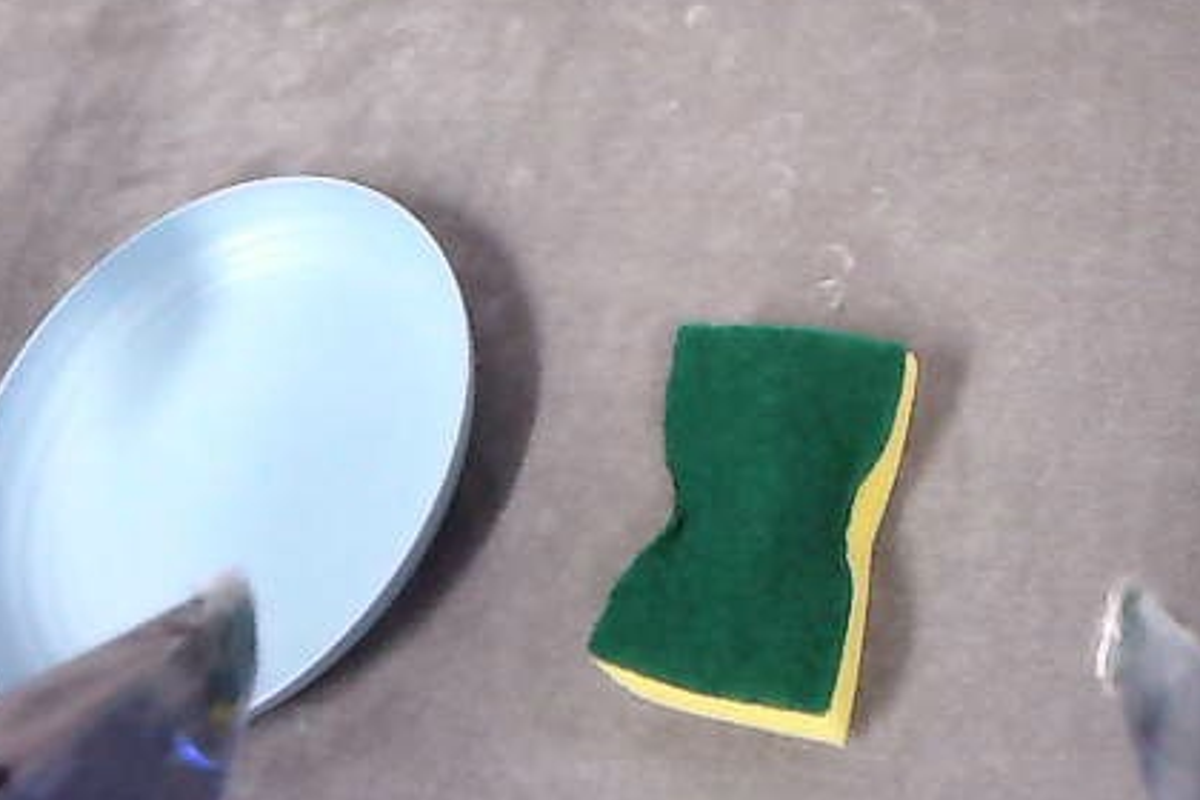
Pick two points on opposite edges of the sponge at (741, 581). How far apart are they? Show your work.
Real size: about 10.4 cm
Edge pixels: (714, 719), (791, 327)
Apparent size = sqrt((791 - 714)^2 + (719 - 327)^2) = 399 px
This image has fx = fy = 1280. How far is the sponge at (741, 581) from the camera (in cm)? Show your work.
Distance from the camera = focal length * real size / apparent size = 1280 * 10.4 / 399 = 33.4 cm
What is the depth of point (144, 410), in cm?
46.0
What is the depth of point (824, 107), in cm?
41.7
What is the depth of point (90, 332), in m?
0.478
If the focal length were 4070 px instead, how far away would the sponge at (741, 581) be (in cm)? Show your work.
Distance from the camera = focal length * real size / apparent size = 4070 * 10.4 / 399 = 106.1 cm
